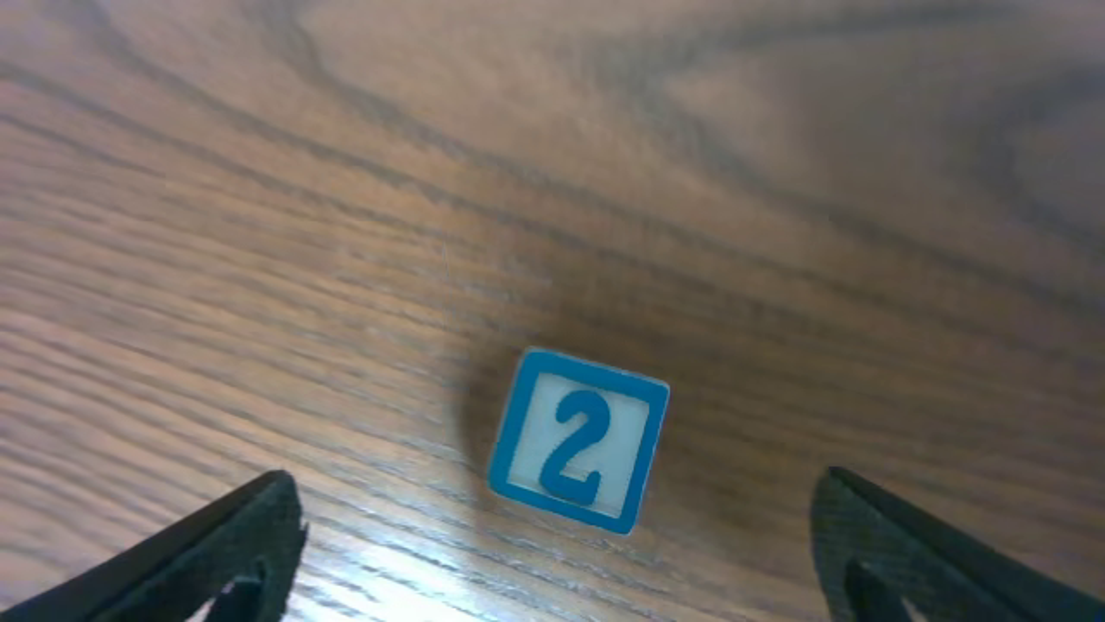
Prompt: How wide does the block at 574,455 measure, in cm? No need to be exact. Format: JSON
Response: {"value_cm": 3}

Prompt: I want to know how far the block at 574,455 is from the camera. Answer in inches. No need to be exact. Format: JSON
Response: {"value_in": 4}

